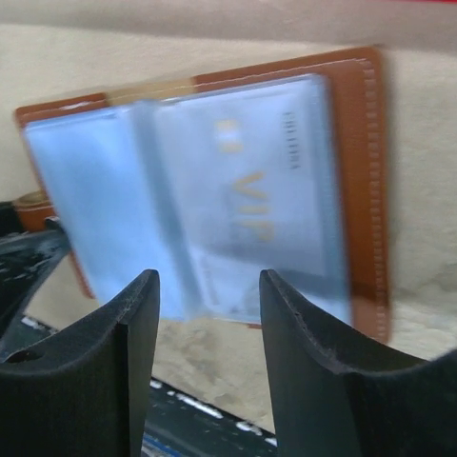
State whether the brown leather bifold card holder @ column 347, row 69 appears to the right or left of the fingertips in the image. Format: JSON
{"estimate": "right"}

Say left or right: where is the gripper relative to the pale VIP card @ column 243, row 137 in the picture? Format: JSON
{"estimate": "left"}

